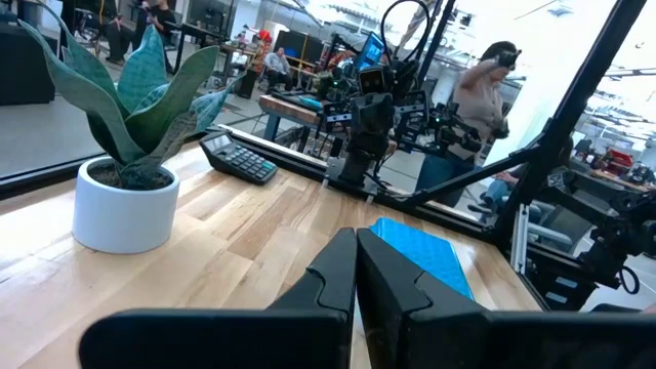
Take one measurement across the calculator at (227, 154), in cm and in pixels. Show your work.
Real span ≈ 15.4 cm
Opposite edges: (203, 138), (266, 181)
Span in pixels = √((266 − 203)² + (181 − 138)²) = 76 px
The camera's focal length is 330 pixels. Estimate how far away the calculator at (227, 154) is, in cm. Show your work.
Depth = focal length × real span / span in pixels = 330 × 15.4 / 76 = 66.9 cm
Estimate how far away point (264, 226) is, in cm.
51.2
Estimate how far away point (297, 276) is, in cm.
41.9
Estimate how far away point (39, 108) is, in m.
2.70
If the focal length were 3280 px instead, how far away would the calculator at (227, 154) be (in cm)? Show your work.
Depth = focal length × real span / span in pixels = 3280 × 15.4 / 76 = 664.6 cm
